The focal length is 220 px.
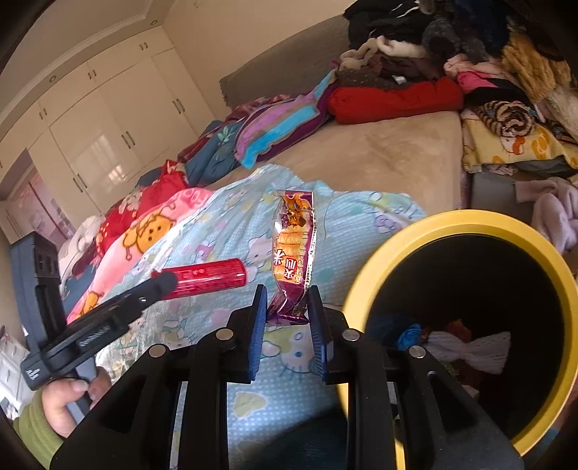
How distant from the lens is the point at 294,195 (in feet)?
0.431

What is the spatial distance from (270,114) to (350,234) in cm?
68.1

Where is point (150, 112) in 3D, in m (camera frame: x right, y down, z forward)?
(-1.739, -1.580, 2.082)

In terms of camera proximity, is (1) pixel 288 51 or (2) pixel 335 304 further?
(1) pixel 288 51

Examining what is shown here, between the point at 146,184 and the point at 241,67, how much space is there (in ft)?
4.696

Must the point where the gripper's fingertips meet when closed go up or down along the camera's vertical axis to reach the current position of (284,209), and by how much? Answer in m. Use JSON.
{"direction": "up", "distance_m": 0.053}

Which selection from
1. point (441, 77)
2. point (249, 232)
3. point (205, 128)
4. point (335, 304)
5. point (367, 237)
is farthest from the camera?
point (205, 128)

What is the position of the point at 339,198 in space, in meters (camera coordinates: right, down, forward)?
(0.081, -0.061, 0.337)

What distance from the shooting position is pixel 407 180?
36.0 cm

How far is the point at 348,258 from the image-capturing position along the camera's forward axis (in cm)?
27.5

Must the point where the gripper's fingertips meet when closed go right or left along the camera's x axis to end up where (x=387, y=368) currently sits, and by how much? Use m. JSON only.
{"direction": "right", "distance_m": 0.033}

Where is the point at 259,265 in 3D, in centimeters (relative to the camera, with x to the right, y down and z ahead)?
(-4.3, 4.3, 33.6)

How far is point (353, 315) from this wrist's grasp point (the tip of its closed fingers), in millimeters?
79

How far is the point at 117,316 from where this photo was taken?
0.108m

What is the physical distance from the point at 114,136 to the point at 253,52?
187.1cm

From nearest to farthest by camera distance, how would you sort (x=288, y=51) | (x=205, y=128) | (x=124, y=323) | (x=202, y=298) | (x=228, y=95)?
(x=124, y=323), (x=202, y=298), (x=288, y=51), (x=228, y=95), (x=205, y=128)

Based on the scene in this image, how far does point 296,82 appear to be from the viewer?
1.356m

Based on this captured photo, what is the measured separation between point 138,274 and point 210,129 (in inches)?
55.79

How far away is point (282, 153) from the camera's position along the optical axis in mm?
769

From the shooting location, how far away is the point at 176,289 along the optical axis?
0.174m

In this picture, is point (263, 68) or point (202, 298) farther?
point (263, 68)

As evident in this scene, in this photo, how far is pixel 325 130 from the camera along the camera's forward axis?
0.772 metres

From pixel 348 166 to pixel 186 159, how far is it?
116.2cm

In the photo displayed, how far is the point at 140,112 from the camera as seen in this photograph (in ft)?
6.552

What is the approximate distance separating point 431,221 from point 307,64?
156.3 cm

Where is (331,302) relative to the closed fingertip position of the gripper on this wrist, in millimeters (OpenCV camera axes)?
(49, 38, 114)

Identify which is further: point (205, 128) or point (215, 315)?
point (205, 128)
